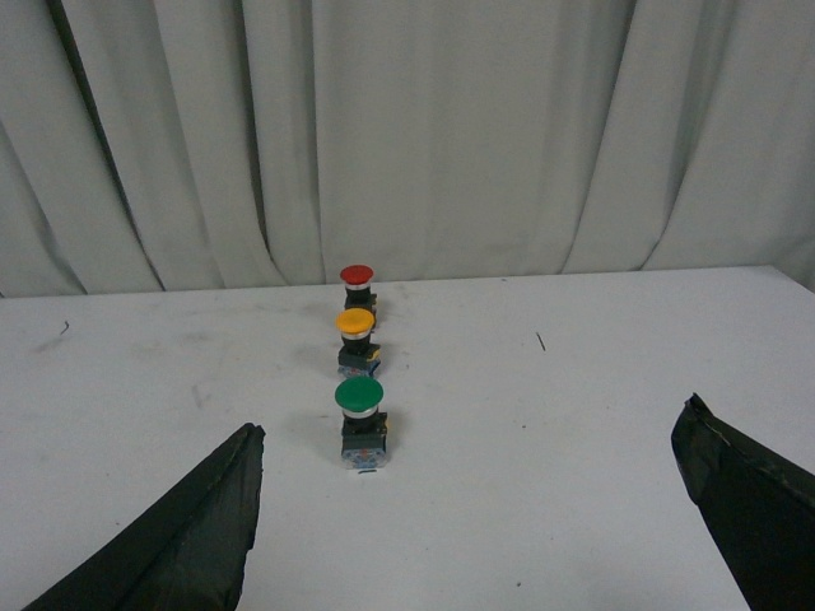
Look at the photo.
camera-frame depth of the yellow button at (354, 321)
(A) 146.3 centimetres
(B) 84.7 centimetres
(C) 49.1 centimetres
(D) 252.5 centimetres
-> C
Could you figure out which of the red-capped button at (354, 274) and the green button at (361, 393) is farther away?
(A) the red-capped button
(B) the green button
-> A
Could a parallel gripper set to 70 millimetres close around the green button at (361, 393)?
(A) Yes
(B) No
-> A
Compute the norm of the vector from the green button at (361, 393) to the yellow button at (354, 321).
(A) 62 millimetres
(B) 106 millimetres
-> B
